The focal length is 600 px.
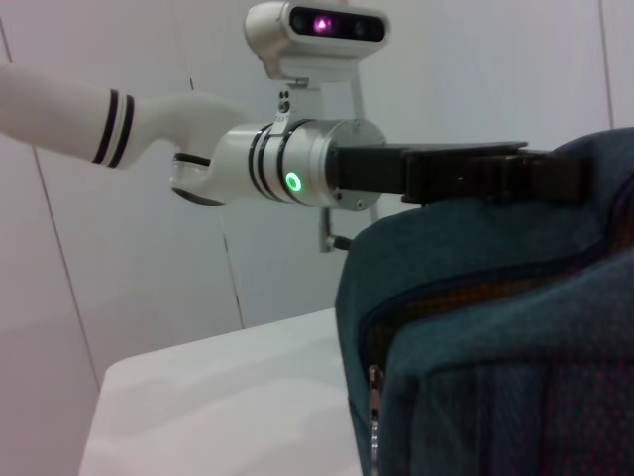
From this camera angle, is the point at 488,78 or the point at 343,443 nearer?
the point at 343,443

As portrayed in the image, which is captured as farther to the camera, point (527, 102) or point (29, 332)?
point (29, 332)

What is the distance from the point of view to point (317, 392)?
1.757 ft

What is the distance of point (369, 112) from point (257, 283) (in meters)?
0.44

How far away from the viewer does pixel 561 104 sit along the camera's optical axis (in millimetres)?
698

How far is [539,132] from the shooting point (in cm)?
74.5

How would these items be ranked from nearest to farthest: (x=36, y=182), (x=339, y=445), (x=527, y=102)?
1. (x=339, y=445)
2. (x=527, y=102)
3. (x=36, y=182)

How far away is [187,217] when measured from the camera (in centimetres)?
126.8

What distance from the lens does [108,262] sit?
4.132 ft

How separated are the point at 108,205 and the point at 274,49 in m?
0.94

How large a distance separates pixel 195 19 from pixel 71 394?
83.0 centimetres

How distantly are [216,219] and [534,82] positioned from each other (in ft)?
2.45

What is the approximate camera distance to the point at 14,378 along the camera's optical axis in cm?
127.8

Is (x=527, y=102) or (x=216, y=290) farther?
(x=216, y=290)

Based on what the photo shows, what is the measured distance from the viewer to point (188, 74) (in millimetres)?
1210

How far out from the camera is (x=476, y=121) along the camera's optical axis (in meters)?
0.87

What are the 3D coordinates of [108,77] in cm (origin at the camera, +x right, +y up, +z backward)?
(-42.0, 31.7, -118.2)

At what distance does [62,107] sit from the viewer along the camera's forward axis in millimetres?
446

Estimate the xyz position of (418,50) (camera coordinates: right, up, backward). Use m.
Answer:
(0.155, 0.310, -0.985)

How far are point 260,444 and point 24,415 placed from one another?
1047 millimetres

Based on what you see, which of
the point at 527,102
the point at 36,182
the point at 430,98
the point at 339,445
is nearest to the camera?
the point at 339,445

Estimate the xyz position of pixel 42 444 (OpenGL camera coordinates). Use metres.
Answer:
(-0.611, -0.444, -1.315)

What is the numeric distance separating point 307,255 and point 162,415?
2.680ft
